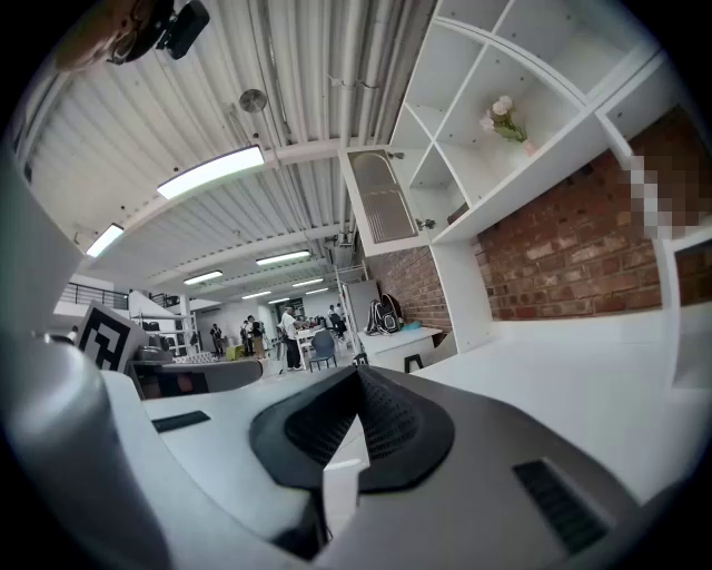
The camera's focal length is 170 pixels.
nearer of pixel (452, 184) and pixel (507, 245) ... pixel (507, 245)
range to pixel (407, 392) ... 7.1 cm
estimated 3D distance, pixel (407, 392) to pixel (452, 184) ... 100.3 cm
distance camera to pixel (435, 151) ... 53.9 cm
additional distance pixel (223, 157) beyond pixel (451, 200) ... 25.1 cm
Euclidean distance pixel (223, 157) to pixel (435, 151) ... 166.9 cm
